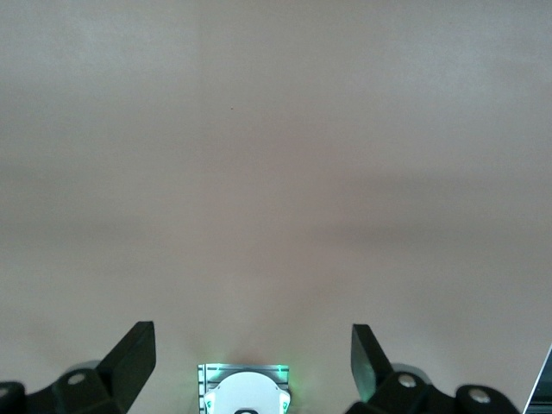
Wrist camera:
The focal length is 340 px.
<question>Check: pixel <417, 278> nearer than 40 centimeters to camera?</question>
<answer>no</answer>
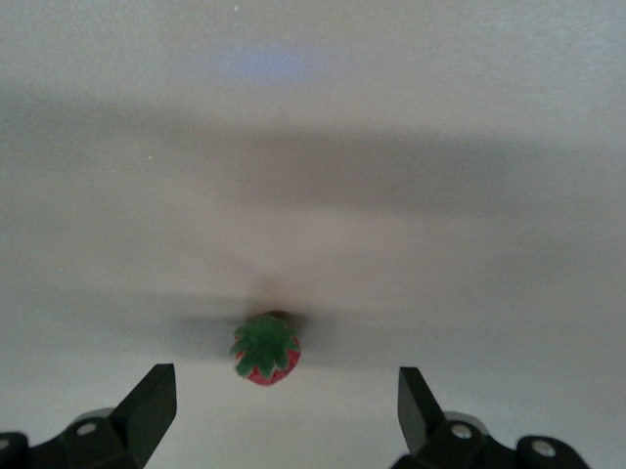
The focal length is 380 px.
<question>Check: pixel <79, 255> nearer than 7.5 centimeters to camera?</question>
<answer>no</answer>
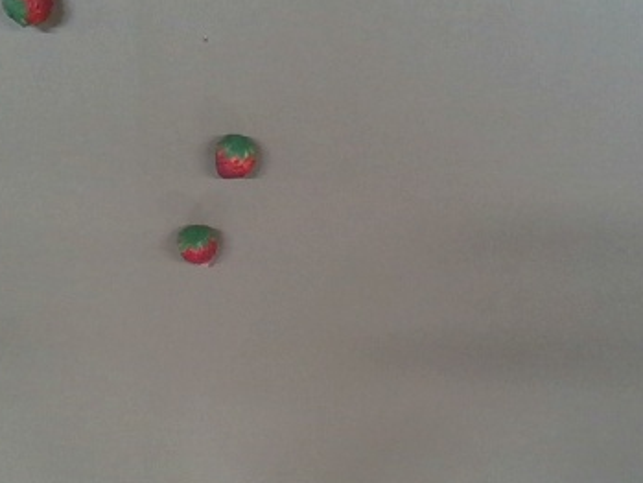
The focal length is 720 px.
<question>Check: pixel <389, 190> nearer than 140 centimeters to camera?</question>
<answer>yes</answer>
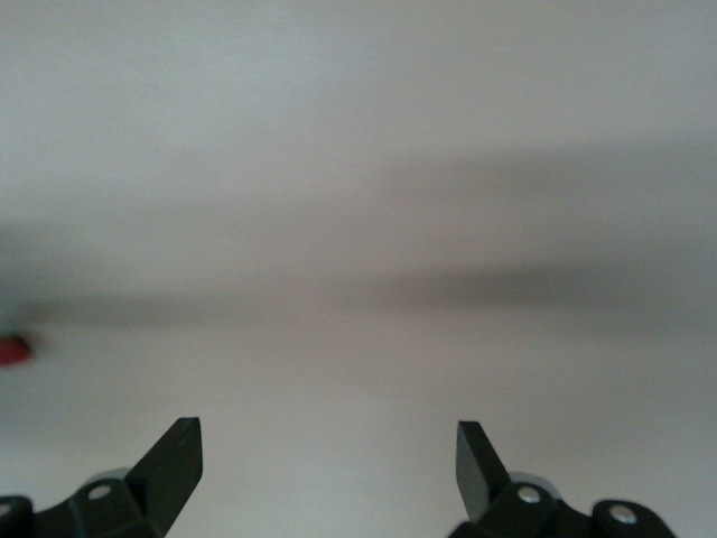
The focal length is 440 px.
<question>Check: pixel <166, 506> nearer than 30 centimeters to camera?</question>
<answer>yes</answer>
